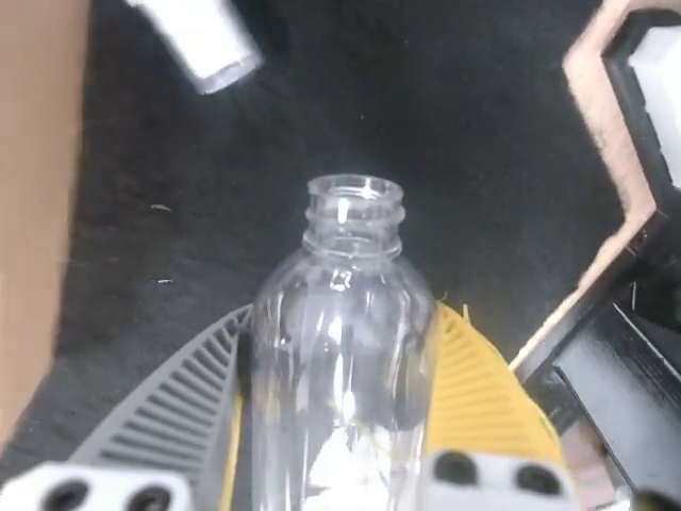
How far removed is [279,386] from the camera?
10.0cm

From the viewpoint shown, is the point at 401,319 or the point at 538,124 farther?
the point at 538,124

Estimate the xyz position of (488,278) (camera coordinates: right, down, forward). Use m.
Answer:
(0.060, 0.011, 0.182)

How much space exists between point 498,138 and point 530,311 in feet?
0.237

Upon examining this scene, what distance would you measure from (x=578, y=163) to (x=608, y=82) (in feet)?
0.086

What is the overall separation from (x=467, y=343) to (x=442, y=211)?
69mm

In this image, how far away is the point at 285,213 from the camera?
16.8 cm

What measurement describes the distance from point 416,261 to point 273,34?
0.090m

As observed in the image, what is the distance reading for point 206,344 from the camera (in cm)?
10.8

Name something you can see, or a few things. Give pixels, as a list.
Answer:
- clear bottle (346,352)

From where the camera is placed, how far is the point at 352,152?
0.518 feet

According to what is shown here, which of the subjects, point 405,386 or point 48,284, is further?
point 48,284

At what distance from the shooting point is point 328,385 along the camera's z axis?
3.79 inches

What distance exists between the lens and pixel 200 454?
0.085 m

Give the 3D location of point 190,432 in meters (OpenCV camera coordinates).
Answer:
(-0.025, 0.033, 0.088)

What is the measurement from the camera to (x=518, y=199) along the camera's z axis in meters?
0.168

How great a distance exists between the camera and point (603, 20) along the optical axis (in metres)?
0.141

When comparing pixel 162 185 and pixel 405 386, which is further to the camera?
pixel 162 185
